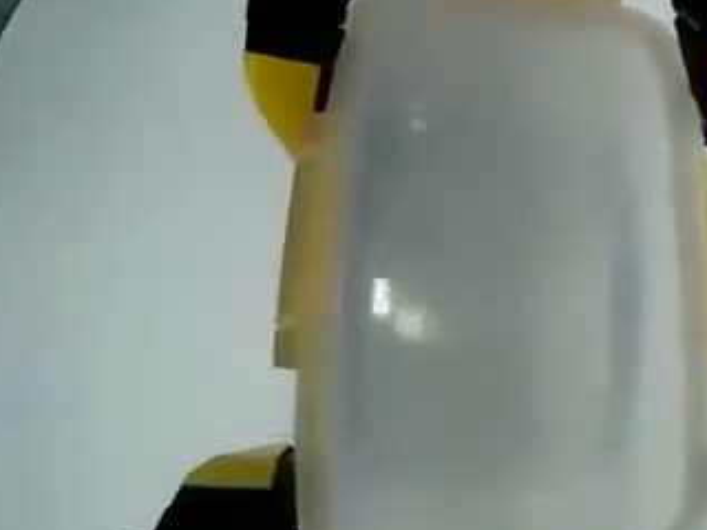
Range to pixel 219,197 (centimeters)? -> Pixel 219,197 sits about 18.8 cm away.
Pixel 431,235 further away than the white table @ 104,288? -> no
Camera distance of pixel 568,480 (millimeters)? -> Maybe 131 mm.
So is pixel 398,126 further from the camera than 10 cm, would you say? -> yes
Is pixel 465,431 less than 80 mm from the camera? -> no
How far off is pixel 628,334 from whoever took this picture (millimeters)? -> It's 138 mm away.
